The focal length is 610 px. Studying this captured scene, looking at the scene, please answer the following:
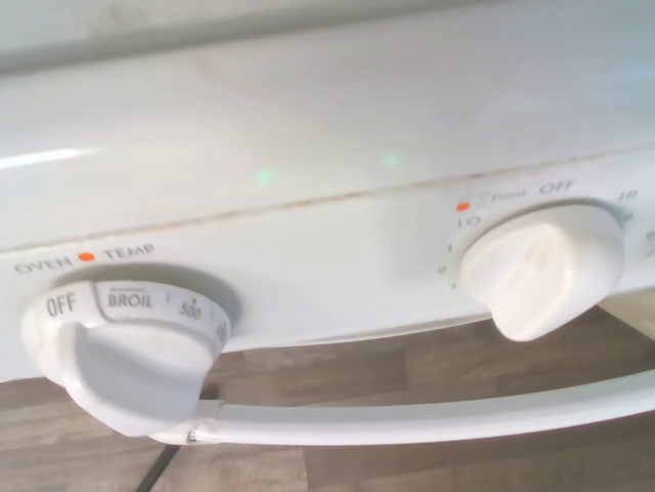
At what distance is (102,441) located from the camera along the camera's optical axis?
106.1 centimetres

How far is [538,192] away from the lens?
175 millimetres

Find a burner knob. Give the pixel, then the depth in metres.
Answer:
(539, 269), 0.180 metres

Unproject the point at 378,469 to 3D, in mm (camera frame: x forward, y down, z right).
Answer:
(1050, 375, 71)

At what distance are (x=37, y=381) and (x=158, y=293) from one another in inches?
40.84

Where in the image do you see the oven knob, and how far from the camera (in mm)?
(119, 355), 174 mm

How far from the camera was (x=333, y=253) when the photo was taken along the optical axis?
187 mm

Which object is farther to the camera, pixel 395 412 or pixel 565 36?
pixel 395 412

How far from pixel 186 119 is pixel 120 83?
16 millimetres

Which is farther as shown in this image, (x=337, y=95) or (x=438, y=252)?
(x=438, y=252)

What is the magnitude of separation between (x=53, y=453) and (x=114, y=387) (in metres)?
1.027

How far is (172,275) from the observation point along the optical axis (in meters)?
0.182

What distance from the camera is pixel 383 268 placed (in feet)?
0.652

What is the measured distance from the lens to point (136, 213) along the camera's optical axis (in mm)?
158

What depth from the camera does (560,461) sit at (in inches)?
41.50

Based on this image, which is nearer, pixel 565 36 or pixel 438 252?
pixel 565 36

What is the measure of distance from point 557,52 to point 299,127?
63 mm

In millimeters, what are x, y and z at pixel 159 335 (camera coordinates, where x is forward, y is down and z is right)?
(176, 25, -50)

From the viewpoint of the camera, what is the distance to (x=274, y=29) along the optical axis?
15.1 cm
